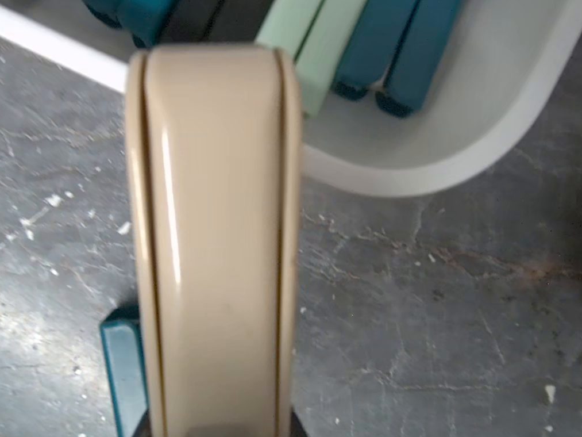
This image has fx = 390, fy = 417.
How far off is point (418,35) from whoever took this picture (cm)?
~16 centimetres
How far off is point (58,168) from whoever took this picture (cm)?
~17 centimetres
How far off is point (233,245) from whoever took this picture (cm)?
~6 centimetres
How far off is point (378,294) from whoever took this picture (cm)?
~20 centimetres
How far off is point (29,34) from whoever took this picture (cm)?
~10 centimetres
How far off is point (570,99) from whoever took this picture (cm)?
~21 centimetres
